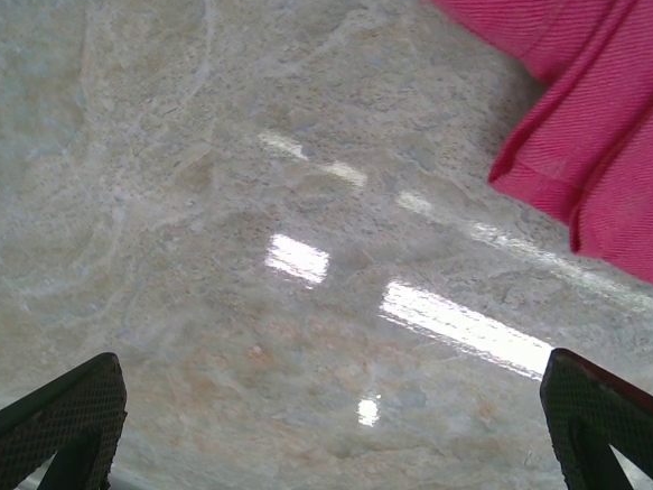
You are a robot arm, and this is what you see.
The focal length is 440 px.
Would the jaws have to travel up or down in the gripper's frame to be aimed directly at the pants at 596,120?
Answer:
Up.
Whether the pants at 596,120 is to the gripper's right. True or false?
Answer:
True.
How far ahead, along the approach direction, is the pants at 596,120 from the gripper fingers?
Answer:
About 3.0 in.
